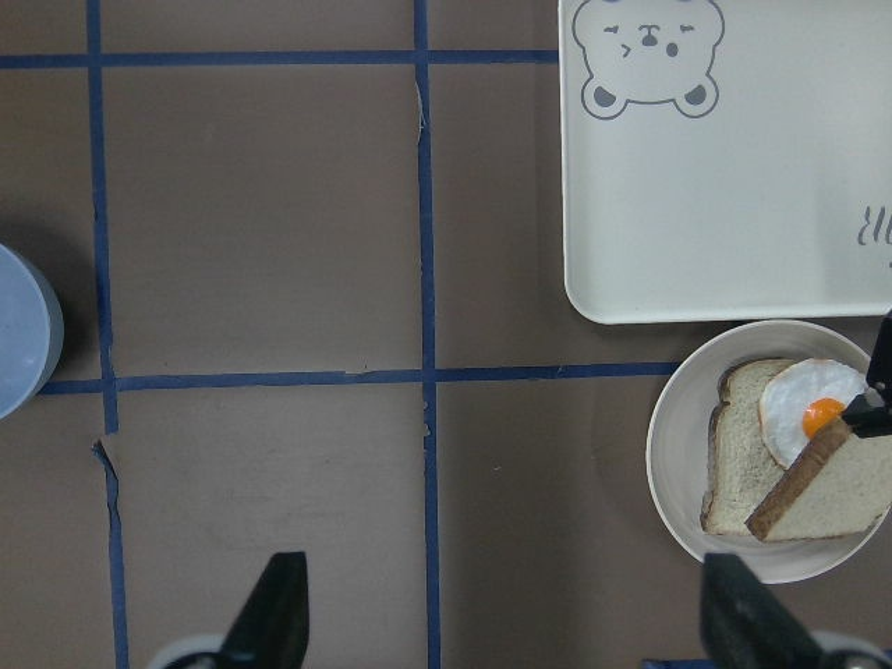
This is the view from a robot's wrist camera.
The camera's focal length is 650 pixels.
(1) Would a gripper starting at the right edge of the image have more or less risk of hitting the plate at <689, 397> than one at the left edge?
Solution: more
(2) Which edge of the photo, left or right, is the plate at <689, 397> farther from?
Solution: left
(3) If the camera were rotated 180 degrees about its viewing axis, would the bread at <744, 470> appear to the left of the gripper?
Solution: yes
(4) Does the right half of the photo contain more or less of the bread at <744, 470> than the left half?
Solution: more
